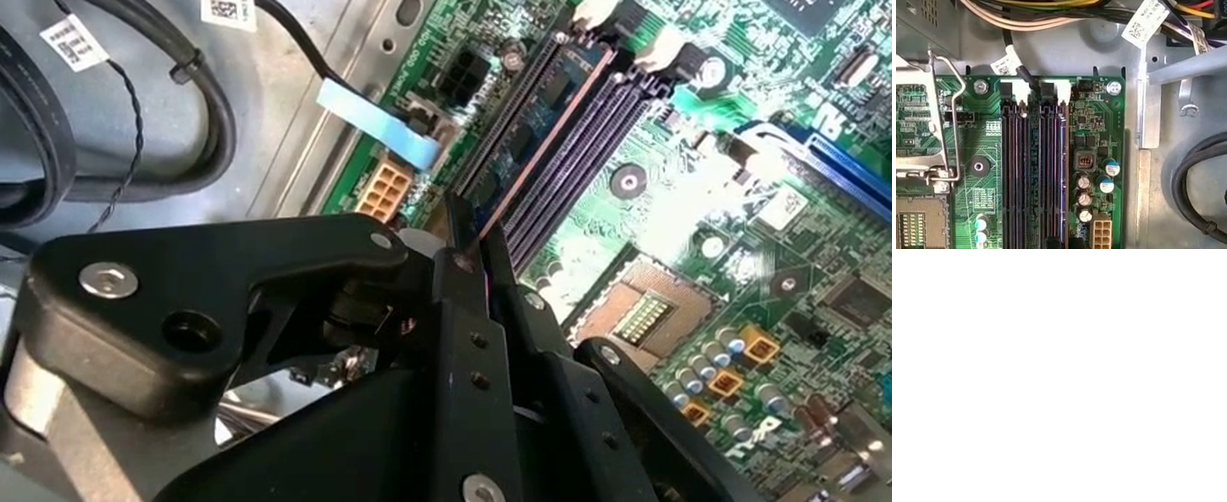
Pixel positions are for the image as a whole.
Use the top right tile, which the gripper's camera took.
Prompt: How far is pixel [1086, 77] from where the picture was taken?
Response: 18.0 centimetres

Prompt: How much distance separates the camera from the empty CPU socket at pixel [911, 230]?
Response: 17.4 centimetres

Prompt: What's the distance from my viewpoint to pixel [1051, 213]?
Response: 16.8 centimetres

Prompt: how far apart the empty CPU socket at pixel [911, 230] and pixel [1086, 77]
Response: 12.9 centimetres

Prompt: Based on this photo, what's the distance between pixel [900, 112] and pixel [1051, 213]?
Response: 9.8 centimetres

